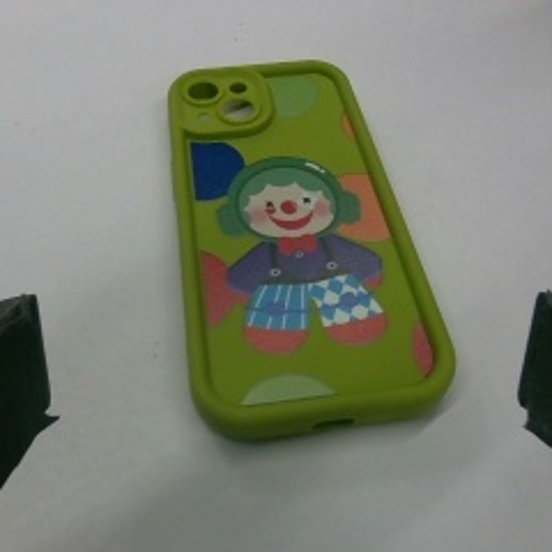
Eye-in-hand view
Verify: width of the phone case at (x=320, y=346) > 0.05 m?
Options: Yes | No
Yes

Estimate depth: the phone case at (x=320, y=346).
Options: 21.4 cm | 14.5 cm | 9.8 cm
14.5 cm

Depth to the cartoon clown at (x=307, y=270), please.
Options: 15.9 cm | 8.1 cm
15.9 cm

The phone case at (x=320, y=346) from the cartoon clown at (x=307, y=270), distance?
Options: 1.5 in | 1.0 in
1.0 in

